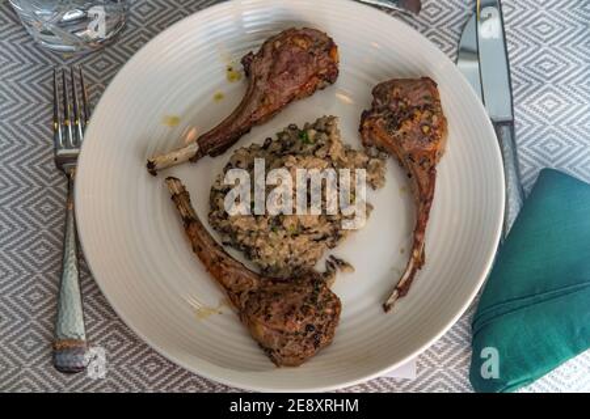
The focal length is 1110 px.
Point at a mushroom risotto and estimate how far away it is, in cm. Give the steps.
Position in the image: (293, 229)
Edges: (244, 252), (341, 142)
Size in the image = √((341 − 244)² + (252 − 142)²) = 147 px
Physical size ≈ 9.4 cm
Distance from the camera = focal length × physical size ÷ size in the image = 1110 × 9.4 ÷ 147 = 71.0 cm
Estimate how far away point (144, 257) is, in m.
0.717
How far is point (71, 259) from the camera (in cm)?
72.4
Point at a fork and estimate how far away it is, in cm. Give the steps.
Position in the image: (70, 263)
Edges: (70, 70), (70, 371)
Size in the image = 371 − 70 = 301 px
Physical size ≈ 19.5 cm
Distance from the camera = focal length × physical size ÷ size in the image = 1110 × 19.5 ÷ 301 = 71.9 cm
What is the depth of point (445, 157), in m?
0.746
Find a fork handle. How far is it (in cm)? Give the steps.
Position in the image: (70, 300)
Edges: (70, 371), (72, 169)
Size in the image = √((72 − 70)² + (371 − 169)²) = 202 px
Physical size ≈ 12.9 cm
Distance from the camera = focal length × physical size ÷ size in the image = 1110 × 12.9 ÷ 202 = 70.9 cm
